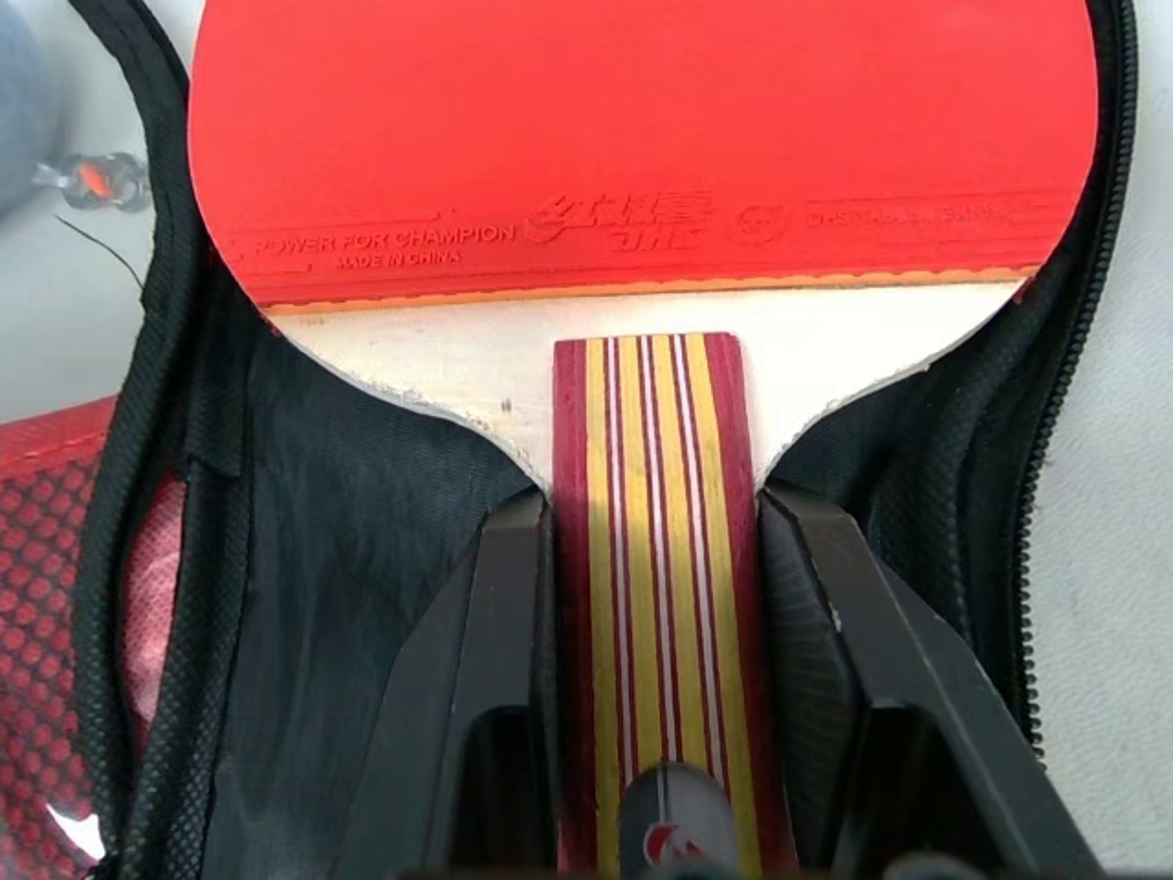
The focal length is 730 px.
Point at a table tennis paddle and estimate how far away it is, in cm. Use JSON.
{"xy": [829, 182], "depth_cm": 10.6}
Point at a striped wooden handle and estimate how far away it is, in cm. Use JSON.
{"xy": [653, 484], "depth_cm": 8.7}
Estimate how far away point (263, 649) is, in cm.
11.4
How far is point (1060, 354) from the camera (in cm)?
11.1
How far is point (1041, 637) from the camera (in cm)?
10.6
